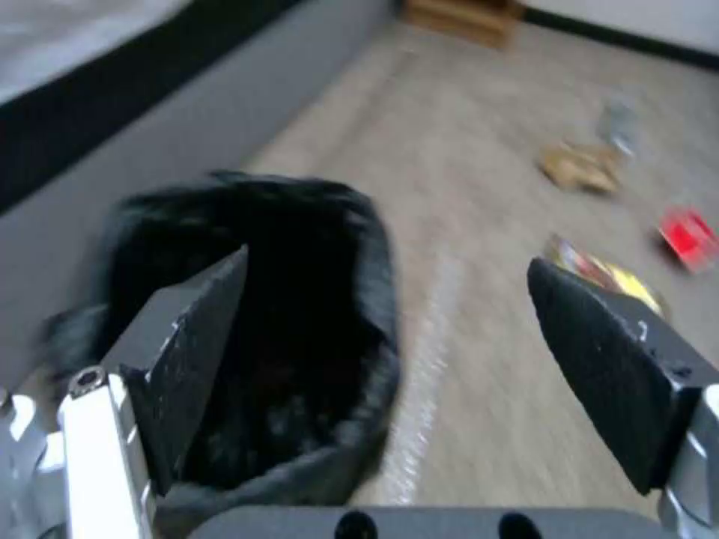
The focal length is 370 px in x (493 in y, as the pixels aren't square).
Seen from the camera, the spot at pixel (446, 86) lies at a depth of 114 cm.
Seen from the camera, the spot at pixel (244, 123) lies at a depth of 78 cm.
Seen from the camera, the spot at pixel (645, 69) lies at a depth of 134 cm.
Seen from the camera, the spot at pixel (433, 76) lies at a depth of 117 cm.
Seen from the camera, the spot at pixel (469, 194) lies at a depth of 86 cm.
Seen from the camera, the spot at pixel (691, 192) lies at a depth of 93 cm.
